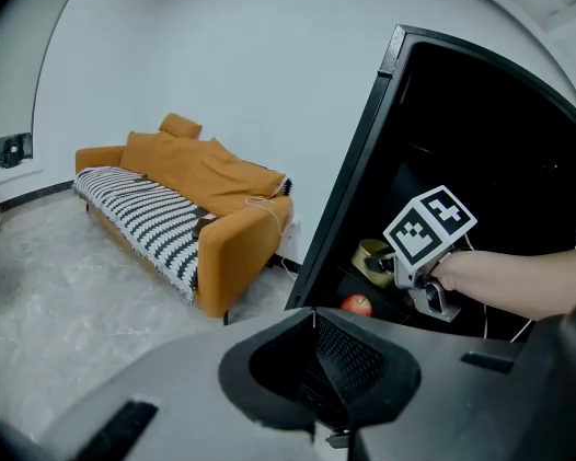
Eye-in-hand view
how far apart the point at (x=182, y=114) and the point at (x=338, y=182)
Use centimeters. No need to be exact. Around 150 centimeters.
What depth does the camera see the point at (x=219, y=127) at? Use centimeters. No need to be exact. Around 99 centimeters.
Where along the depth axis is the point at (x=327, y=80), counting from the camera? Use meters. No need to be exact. Around 0.66 meters.
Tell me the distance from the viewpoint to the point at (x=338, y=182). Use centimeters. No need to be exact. Around 23 centimeters.
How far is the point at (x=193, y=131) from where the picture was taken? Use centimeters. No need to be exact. Around 103 centimeters.
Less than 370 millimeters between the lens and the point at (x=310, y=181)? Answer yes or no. No.
